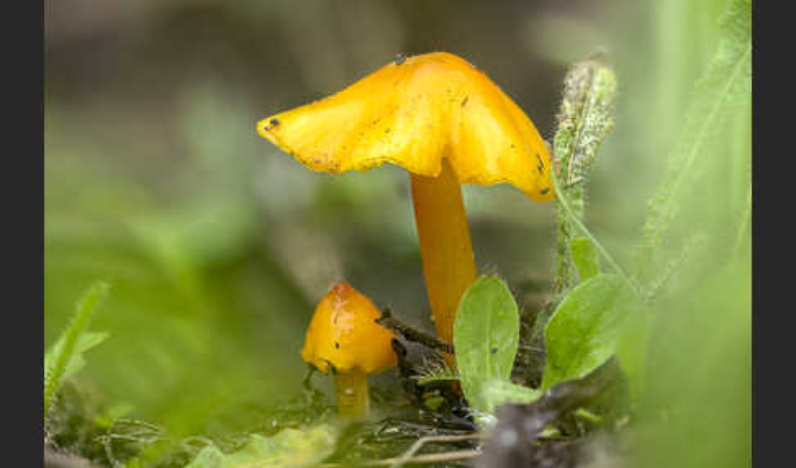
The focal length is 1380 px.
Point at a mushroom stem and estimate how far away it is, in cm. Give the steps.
Location: (443, 246)
Opposite edges: (443, 159), (452, 362)
Apparent span = √((452 − 443)² + (362 − 159)²) = 203 px
Actual span ≈ 2.8 cm
Distance = focal length × actual span / apparent span = 1380 × 2.8 / 203 = 19.0 cm
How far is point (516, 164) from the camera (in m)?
0.173
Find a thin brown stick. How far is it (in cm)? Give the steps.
Location: (411, 333)
Opposite edges: (379, 318), (452, 352)
Apparent span = √((452 − 379)² + (352 − 318)²) = 81 px
Actual span ≈ 1.1 cm
Distance = focal length × actual span / apparent span = 1380 × 1.1 / 81 = 18.7 cm
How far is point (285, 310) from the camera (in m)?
0.251
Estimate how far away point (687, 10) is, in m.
0.172
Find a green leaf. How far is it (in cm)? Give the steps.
Location: (485, 337)
Opposite edges: (479, 408), (492, 277)
Apparent span = √((492 − 479)² + (408 − 277)²) = 132 px
Actual span ≈ 1.7 cm
Distance = focal length × actual span / apparent span = 1380 × 1.7 / 132 = 17.8 cm
